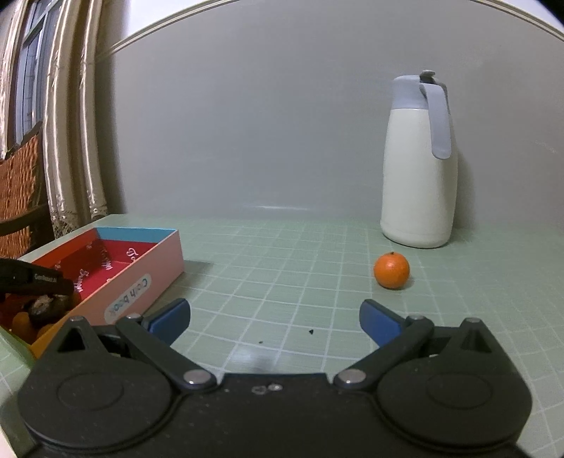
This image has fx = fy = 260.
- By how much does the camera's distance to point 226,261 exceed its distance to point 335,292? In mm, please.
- From the camera, point 226,261 is more distant than point 335,292 by 87 millimeters.
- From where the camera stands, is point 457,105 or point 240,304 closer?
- Weighing point 457,105 against point 240,304 for camera distance, the nearer is point 240,304.
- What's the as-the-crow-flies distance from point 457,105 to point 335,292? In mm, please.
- Measured point to point, point 457,105 and point 335,292 are 434 millimeters apart.
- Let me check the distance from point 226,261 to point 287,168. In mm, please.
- A straight line from point 226,261 to point 287,168 would be 256 millimeters long.
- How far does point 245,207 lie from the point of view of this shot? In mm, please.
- Relative to the camera, point 245,207 sits at a depth of 583 millimeters.
